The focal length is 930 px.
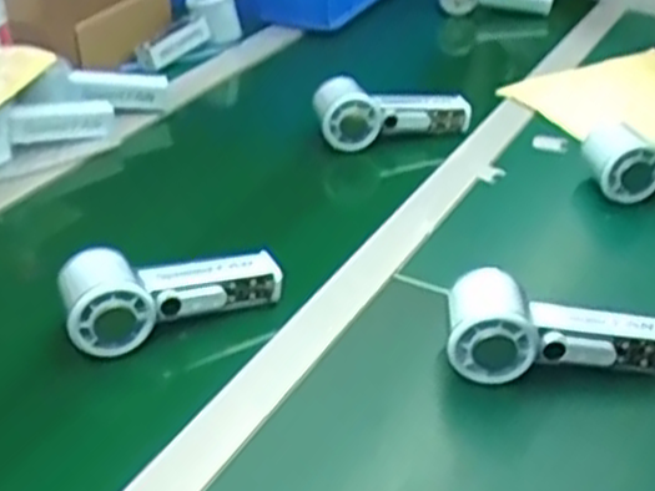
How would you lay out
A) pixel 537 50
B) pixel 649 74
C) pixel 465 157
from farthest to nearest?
pixel 537 50
pixel 649 74
pixel 465 157

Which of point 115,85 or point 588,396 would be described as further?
point 115,85

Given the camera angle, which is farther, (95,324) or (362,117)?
(362,117)

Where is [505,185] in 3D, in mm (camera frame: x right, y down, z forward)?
(171, -58, 887)

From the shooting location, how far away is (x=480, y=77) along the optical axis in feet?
4.756

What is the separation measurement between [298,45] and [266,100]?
0.300 feet

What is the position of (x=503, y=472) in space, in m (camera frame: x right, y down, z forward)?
(0.112, 0.145, 0.590)

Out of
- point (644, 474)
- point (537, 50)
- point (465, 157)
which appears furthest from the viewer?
point (537, 50)

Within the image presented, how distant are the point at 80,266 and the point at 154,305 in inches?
2.44

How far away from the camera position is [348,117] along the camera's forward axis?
3.038 feet

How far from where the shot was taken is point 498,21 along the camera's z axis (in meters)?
1.357

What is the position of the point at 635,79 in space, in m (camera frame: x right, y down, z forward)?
(0.352, -0.190, 1.054)

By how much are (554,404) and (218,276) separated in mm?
258

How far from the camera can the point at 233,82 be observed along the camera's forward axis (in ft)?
4.251

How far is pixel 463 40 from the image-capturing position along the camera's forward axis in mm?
1394

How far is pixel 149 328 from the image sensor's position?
66.0 cm

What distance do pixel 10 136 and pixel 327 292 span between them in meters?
0.395

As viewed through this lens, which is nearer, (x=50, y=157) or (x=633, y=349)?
(x=633, y=349)

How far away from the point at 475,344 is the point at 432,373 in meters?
0.047

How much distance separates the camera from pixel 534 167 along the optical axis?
86.9 cm

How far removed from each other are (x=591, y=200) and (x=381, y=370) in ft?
1.136

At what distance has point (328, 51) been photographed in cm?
132.9

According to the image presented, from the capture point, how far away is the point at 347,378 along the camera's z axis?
0.606m
